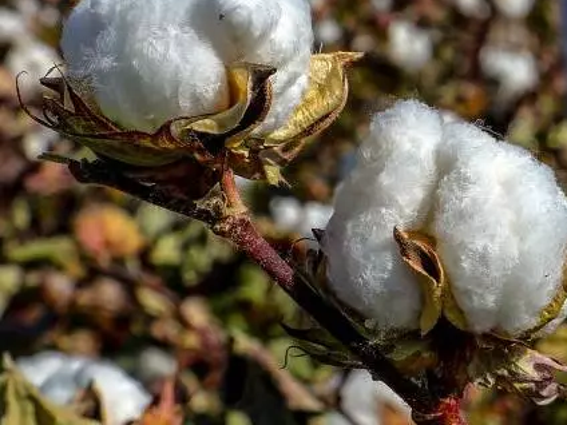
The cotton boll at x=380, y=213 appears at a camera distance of 48.1cm.
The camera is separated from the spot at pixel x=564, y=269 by 47.9cm.
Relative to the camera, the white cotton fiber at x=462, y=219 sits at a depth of 46.9cm.
